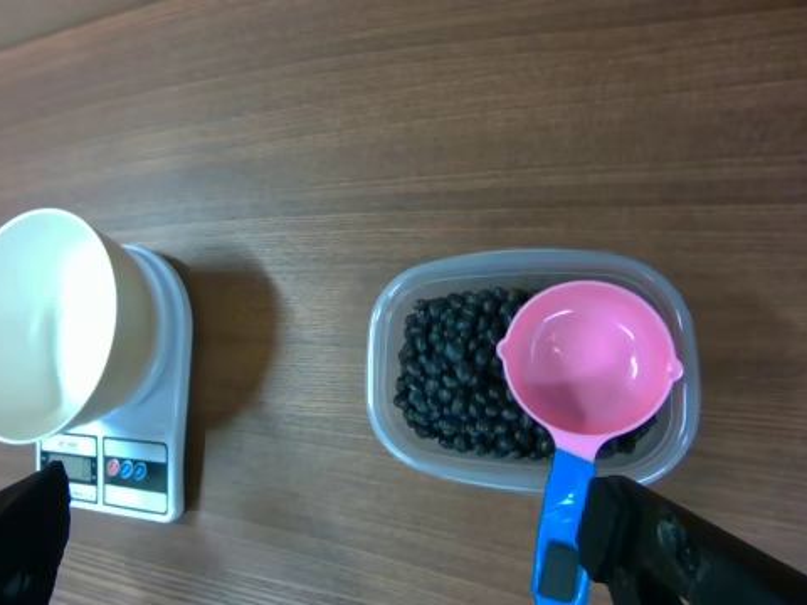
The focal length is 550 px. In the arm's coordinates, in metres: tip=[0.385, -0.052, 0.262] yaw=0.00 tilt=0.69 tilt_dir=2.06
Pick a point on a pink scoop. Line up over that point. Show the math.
Pink scoop: at (589, 357)
Going straight down, the gripper lands at: (480, 431)
Gap right in the picture ≈ 0.056 m
Gap up in the picture ≈ 0.038 m
Picture right, in the arm's axes = (cos(yaw), sin(yaw)) = (cos(0.00), sin(0.00)) = (1.000, 0.000)
Picture up, in the arm's axes = (-sin(yaw), cos(yaw)) = (0.000, 1.000)
Move = gap right × picture right + gap up × picture up = 0.056 × (1.000, 0.000) + 0.038 × (0.000, 1.000) = (0.056, 0.038) m
Goal = tip + move = (0.385, -0.052) + (0.056, 0.038) = (0.441, -0.014) m
Distance to move = √(0.056² + 0.038²) = 0.068 m
Lined up to begin with (within 0.02 m)? 0.068 ≥ 0.02, so no
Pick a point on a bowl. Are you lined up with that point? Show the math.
Bowl: at (37, 320)
Going straight down, the gripper lands at: (480, 431)
Gap right in the picture ≈ -0.354 m
Gap up in the picture ≈ 0.078 m
Picture right, in the arm's axes = (cos(yaw), sin(yaw)) = (cos(0.00), sin(0.00)) = (1.000, 0.000)
Picture up, in the arm's axes = (-sin(yaw), cos(yaw)) = (0.000, 1.000)
Move = gap right × picture right + gap up × picture up = -0.354 × (1.000, 0.000) + 0.078 × (0.000, 1.000) = (-0.354, 0.078) m
Goal = tip + move = (0.385, -0.052) + (-0.354, 0.078) = (0.031, 0.026) m
Distance to move = √((-0.354)² + 0.078²) = 0.362 m
Lined up (within 0.02 m)? 0.362 ≥ 0.02, so no
